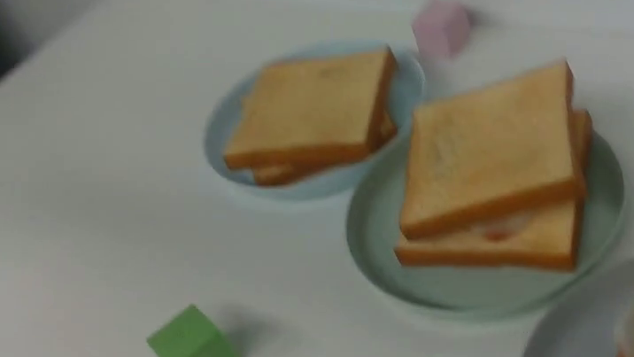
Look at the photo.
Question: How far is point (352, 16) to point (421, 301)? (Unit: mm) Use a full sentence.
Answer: The segment joining point (352, 16) and point (421, 301) has a length of 365 millimetres.

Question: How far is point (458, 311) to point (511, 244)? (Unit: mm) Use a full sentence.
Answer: The segment joining point (458, 311) and point (511, 244) has a length of 56 millimetres.

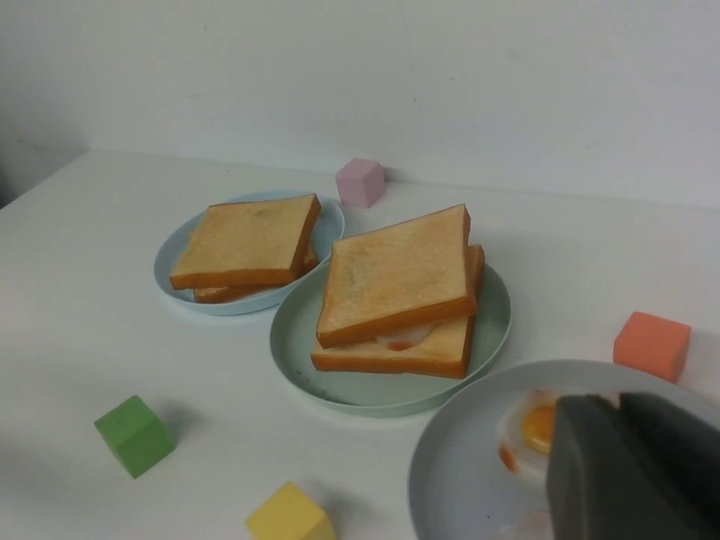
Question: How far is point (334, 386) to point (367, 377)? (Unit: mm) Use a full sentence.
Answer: The segment joining point (334, 386) and point (367, 377) has a length of 24 millimetres.

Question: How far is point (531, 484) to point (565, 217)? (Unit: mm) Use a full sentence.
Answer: The segment joining point (531, 484) and point (565, 217) has a length of 276 millimetres.

